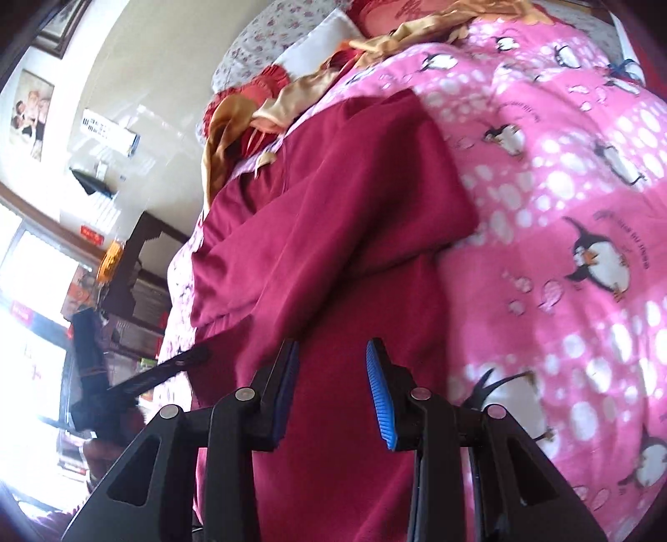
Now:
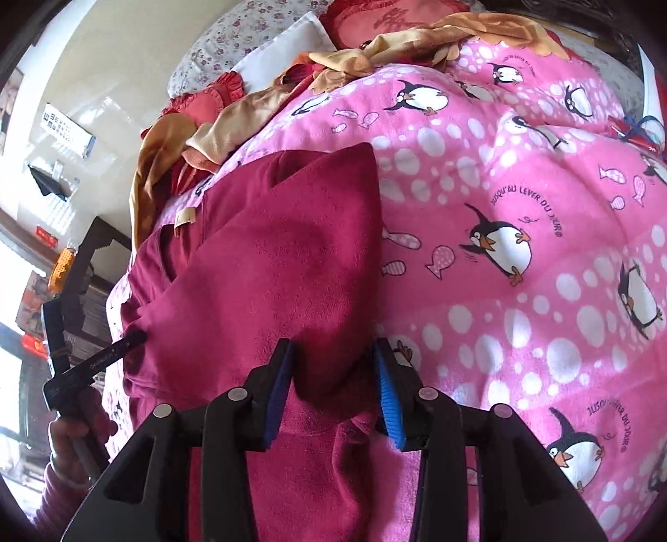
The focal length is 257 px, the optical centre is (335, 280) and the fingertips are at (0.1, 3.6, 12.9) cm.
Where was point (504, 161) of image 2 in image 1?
[499, 90]
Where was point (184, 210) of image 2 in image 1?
[265, 154]
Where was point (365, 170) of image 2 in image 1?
[415, 103]
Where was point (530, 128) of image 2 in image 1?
[515, 69]
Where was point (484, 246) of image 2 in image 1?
[494, 140]
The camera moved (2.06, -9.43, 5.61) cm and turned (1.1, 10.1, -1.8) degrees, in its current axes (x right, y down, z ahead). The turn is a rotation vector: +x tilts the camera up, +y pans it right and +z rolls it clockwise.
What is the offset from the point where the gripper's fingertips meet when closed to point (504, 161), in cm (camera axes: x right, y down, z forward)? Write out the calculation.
Same point in image 1: (499, 90)
Lens distortion: too large to triangulate
Depth ≈ 12.8 cm
Right of the camera ≈ 11.1 cm
Down from the camera ≈ -7.8 cm
From the fingertips = (right, down, depth) - fingertips = (11.1, -7.8, 12.8) - (0.1, 3.6, 12.9) = (11.0, -11.4, -0.1) cm
Between the fingers? no
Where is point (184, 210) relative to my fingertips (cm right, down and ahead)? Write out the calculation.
Same point in image 1: (265, 154)
Lens distortion: too large to triangulate
Depth ≈ 23.8 cm
Right of the camera ≈ -16.4 cm
Down from the camera ≈ -7.6 cm
From the fingertips = (right, down, depth) - fingertips = (-16.4, -7.6, 23.8) - (0.1, 3.6, 12.9) = (-16.5, -11.2, 10.9) cm
Between the fingers? no
